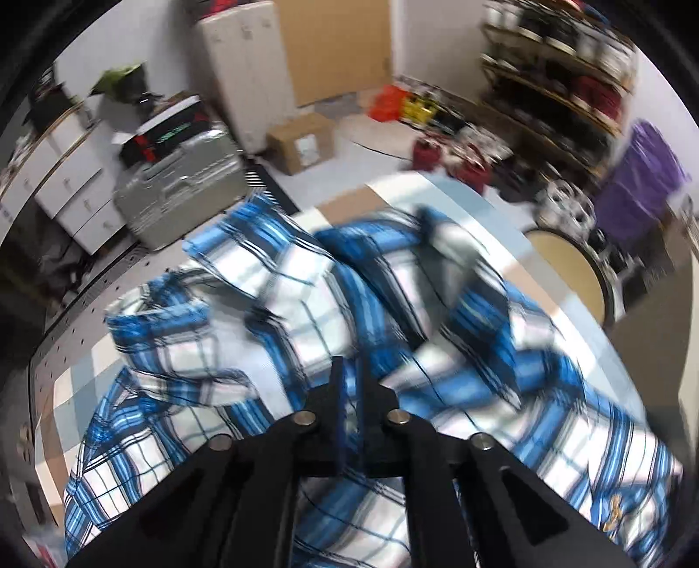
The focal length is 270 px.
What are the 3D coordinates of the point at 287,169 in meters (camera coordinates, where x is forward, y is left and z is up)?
(1.029, 0.244, 0.550)

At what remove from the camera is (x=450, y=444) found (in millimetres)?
69

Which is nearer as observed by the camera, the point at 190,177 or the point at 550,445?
the point at 550,445

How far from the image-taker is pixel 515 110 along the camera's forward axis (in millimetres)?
764

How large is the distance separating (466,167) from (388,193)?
70.2 cm

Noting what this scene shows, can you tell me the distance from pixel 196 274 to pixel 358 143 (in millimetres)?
1160

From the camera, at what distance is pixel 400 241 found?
198mm

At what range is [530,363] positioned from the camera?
0.160 meters

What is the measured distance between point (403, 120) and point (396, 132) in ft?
0.378

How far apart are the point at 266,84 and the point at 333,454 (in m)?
1.254

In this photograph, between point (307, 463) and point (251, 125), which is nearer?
point (307, 463)

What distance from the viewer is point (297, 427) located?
0.073 m

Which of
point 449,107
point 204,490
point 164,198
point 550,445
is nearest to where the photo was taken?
point 204,490

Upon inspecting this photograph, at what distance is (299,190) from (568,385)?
3.345ft

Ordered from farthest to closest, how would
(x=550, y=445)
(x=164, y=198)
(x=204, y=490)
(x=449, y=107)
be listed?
(x=449, y=107) > (x=164, y=198) > (x=550, y=445) > (x=204, y=490)

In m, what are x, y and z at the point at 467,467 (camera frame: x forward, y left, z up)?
(0.061, -0.035, -0.048)

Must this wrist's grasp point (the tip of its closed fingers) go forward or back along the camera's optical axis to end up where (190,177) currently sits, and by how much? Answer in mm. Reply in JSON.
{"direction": "forward", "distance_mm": 660}

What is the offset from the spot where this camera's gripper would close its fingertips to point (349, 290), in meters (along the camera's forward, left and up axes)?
(0.065, -0.003, 0.042)

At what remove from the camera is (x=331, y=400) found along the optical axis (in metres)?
0.089

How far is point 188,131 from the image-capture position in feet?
2.310

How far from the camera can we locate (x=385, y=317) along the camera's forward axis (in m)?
0.193

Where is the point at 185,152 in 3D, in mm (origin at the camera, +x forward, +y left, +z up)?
(722, 557, 517)

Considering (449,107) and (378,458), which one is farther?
(449,107)

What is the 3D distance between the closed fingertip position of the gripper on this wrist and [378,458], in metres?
0.067

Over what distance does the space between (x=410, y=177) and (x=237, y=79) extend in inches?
38.43

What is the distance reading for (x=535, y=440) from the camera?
0.139 m

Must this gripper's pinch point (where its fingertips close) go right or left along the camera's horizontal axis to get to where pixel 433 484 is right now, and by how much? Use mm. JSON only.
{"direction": "right", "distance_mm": 21}
